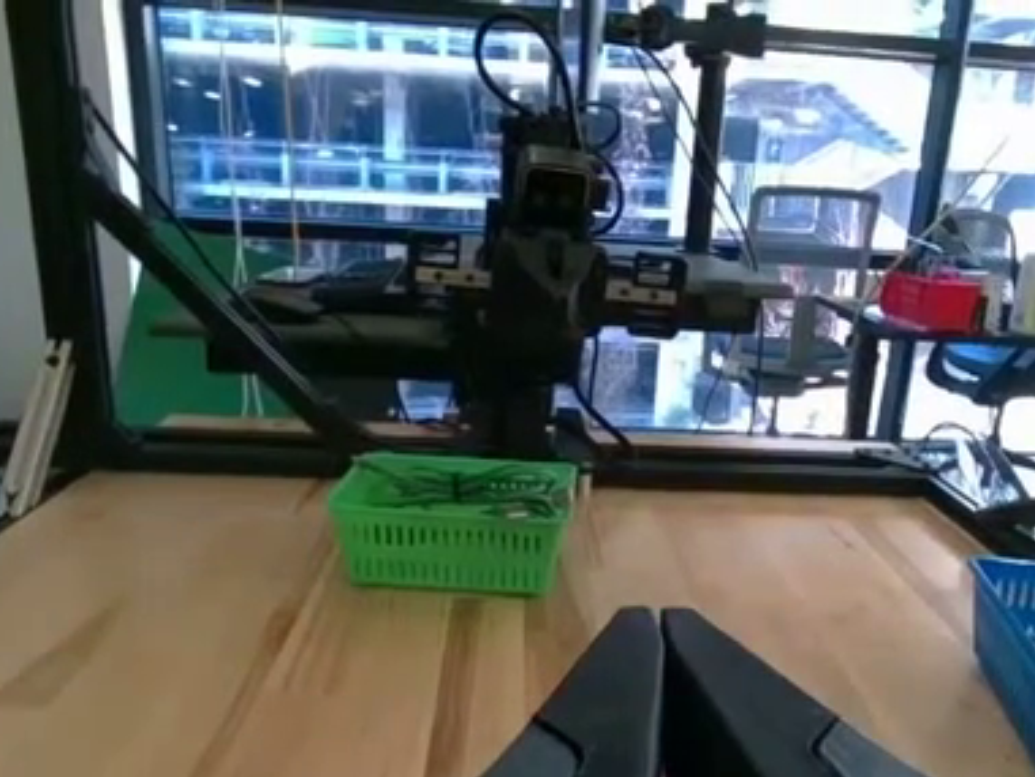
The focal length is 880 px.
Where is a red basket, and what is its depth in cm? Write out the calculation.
Pixel: (933, 302)
Endpoints: (880, 298), (977, 308)
Apparent size = √((977 − 880)² + (308 − 298)²) = 98 px
Actual size ≈ 26.1 cm
Depth = focal length × actual size ÷ apparent size = 880 × 26.1 ÷ 98 = 234.4 cm
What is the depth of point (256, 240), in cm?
343.9
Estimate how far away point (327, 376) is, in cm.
107.6
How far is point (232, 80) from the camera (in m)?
3.298
